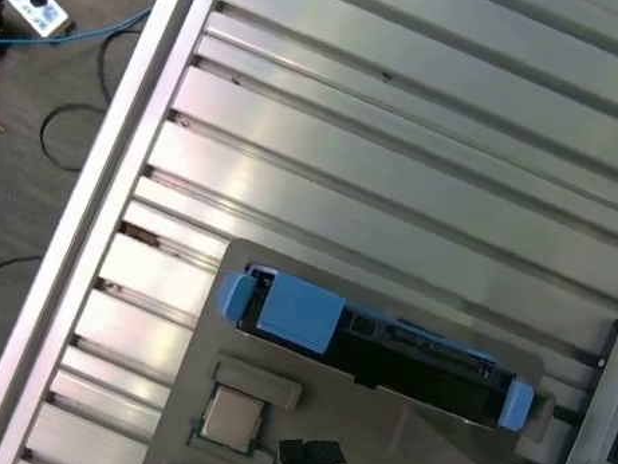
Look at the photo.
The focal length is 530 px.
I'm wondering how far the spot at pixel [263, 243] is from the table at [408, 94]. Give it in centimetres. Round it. Roughly 14 centimetres.
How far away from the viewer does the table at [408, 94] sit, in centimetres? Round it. Maybe 36 centimetres.
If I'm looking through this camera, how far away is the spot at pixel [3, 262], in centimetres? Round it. It's roughly 114 centimetres from the lens.
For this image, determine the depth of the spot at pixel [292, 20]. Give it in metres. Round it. I'd estimate 0.36 metres.
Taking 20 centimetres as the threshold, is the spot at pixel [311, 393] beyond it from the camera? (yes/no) Yes.
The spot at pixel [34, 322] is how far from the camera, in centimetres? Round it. Estimated at 33 centimetres.
